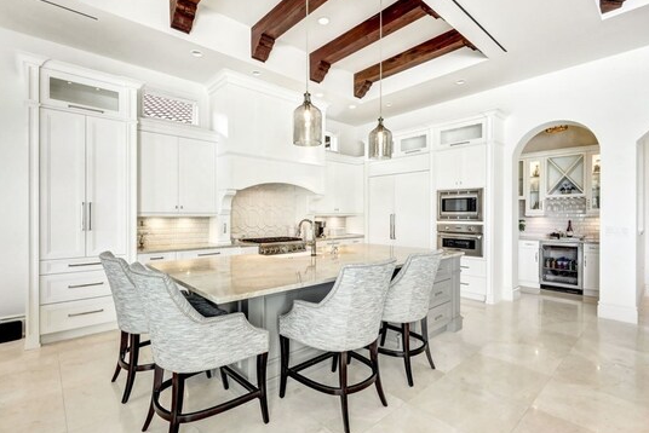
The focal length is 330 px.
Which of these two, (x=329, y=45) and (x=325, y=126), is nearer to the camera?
(x=329, y=45)

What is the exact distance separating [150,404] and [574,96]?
5.52 m

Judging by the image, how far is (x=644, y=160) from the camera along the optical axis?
15.5 feet

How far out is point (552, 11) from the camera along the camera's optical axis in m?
3.09

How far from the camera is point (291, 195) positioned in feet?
18.1

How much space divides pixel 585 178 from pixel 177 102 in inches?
255

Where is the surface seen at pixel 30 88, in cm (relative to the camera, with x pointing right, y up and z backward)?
(-270, 117, -303)

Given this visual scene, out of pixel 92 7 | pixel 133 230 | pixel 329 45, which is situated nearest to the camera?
pixel 92 7

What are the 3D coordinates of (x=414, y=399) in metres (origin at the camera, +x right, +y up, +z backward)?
(0.60, -1.23, -2.17)

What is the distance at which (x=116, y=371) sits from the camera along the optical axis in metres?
2.41

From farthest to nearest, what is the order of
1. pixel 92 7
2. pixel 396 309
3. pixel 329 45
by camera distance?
pixel 329 45, pixel 92 7, pixel 396 309

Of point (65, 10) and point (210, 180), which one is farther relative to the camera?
point (210, 180)

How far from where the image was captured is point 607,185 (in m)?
3.99

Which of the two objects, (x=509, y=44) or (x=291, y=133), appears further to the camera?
(x=291, y=133)

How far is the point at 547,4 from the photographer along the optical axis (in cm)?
298

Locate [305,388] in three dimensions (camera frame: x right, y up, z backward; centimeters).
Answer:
(-13, -123, -230)

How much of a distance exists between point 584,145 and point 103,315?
24.6 ft

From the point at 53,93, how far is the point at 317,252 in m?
3.00

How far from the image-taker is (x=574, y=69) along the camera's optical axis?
4.21 m

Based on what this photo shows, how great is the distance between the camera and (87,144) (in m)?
3.32

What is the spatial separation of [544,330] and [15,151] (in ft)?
19.1

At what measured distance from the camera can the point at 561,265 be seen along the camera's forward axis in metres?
5.28

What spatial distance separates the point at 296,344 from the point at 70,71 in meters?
3.38
